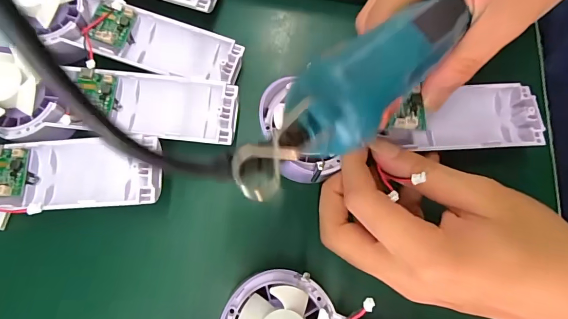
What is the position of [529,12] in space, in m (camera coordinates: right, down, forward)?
(0.130, -0.078, 0.201)

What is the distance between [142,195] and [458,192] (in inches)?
6.79

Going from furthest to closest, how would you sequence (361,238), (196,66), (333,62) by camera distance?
(196,66) > (361,238) > (333,62)

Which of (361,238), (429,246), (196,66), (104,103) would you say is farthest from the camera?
(196,66)

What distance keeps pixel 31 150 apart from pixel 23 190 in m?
0.025

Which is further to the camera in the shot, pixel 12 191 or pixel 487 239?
pixel 12 191

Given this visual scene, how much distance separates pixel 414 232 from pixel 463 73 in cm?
9.6

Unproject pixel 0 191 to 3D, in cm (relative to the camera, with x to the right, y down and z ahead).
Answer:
(-16.6, 1.9, 20.3)

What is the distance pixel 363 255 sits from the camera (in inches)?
8.00

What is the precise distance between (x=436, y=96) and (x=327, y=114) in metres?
0.124

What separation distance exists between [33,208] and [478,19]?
0.879 feet

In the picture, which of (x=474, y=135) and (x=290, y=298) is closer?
(x=290, y=298)

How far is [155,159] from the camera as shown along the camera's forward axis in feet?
0.711

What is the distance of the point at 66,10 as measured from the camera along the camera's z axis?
245 millimetres

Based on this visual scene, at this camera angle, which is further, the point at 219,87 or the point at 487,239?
the point at 219,87

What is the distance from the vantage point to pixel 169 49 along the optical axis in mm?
260

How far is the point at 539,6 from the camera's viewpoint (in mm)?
200

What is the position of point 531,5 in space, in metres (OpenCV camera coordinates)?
(0.130, -0.082, 0.199)

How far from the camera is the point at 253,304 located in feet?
0.630

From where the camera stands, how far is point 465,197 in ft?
0.636

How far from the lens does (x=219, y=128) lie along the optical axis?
23.2cm

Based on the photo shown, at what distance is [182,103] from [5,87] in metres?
0.106

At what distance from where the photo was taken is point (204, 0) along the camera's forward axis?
25.9cm
